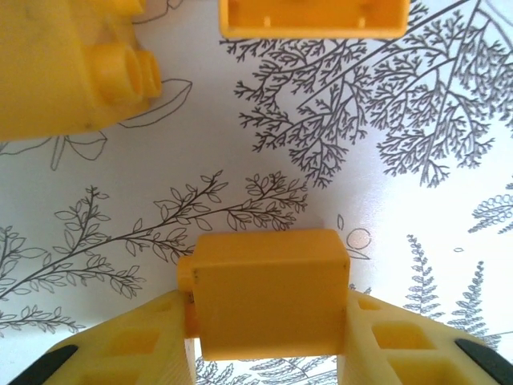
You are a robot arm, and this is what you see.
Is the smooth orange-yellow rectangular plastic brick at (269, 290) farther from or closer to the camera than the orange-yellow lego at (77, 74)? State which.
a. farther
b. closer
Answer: a. farther
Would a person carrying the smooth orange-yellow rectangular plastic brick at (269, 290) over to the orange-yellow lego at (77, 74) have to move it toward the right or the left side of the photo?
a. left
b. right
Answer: a. left
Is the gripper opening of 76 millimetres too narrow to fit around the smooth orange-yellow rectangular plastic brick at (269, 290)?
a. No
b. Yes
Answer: a. No
